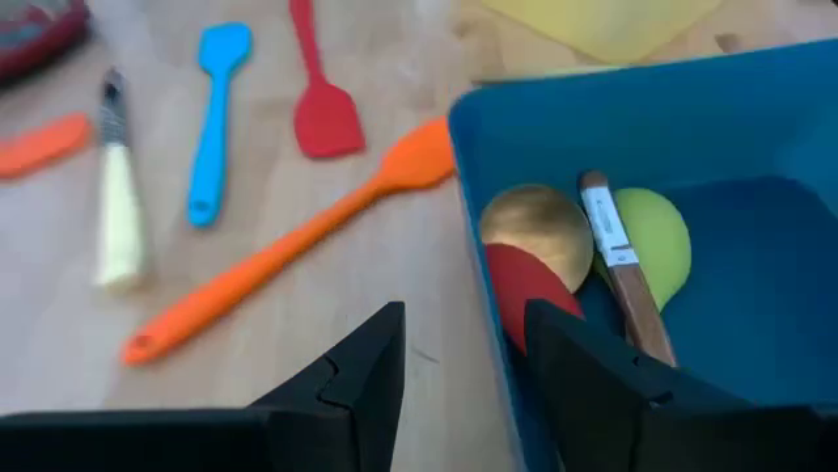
If this image had been mistakenly mirrored left-to-right, on which side of the red spoon near (525, 281) would the cream-handled knife near (121, 268) appear, left or right? Format: JSON
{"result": "right"}
If the picture were mirrored horizontally, on which side of the red spoon near (525, 281) would the cream-handled knife near (121, 268) show up, left or right? Format: JSON
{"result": "right"}
In a NumPy image array indexed as img[row, col] with row 0 at the top, is the row index of the blue spatula near (228, 38) smaller than that of the cream-handled knife near (121, 268)? Format: JSON
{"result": "yes"}
In the camera's image, would moving the blue spatula near (228, 38) straight to the left head it toward the orange spatula near (417, 164)? Format: JSON
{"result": "no"}
Making a collage where they overlap and the real depth order is kept, which of the orange spatula near (417, 164) or the red spoon near (525, 281) goes in front? Format: JSON
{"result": "the red spoon"}
Counting pixel rows from the top of the image, which of the red spatula near (327, 123) or the cream-handled knife near (121, 268) has the lower row index? Format: JSON
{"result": "the red spatula"}
